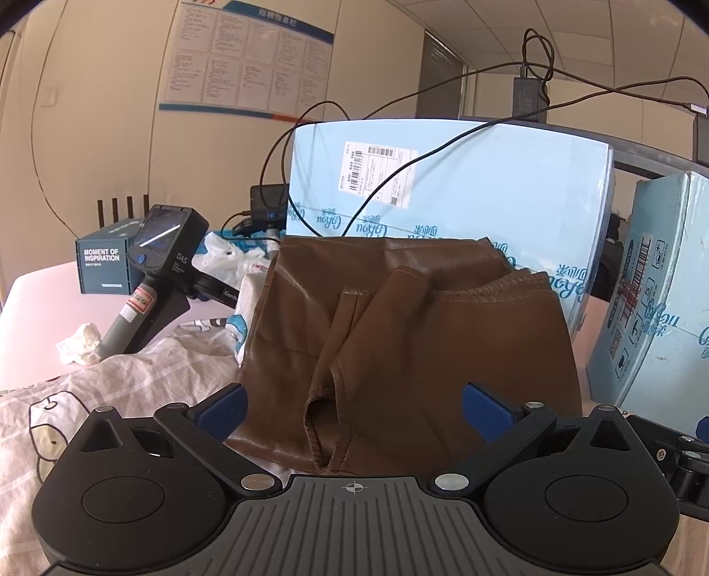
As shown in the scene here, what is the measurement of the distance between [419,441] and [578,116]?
413.5 cm

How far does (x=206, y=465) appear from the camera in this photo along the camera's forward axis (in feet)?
0.208

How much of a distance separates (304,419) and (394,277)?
0.124m

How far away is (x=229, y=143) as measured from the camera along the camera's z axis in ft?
5.433

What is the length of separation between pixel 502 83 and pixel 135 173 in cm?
401.9

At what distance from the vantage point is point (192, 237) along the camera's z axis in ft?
0.999

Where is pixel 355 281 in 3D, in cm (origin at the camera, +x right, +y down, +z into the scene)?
(-0.1, -1.9, 27.3)

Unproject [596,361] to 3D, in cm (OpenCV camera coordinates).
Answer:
(31.7, 7.5, 35.0)

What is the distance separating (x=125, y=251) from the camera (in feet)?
1.355

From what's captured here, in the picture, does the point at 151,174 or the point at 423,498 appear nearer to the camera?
the point at 423,498

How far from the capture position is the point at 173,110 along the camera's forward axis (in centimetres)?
132.7

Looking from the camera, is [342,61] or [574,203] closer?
[574,203]

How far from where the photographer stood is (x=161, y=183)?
1444 millimetres

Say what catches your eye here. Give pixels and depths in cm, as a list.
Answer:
- crumpled white tissue (82, 344): 26.9 cm
- small teal box (104, 266): 41.0 cm
- large light-blue cardboard box (465, 186): 32.0 cm
- pale printed cotton sheet (146, 377): 22.9 cm

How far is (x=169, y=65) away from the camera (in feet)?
3.883

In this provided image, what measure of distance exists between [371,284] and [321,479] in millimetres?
221

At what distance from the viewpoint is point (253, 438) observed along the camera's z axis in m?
0.191

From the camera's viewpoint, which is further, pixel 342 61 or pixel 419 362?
pixel 342 61
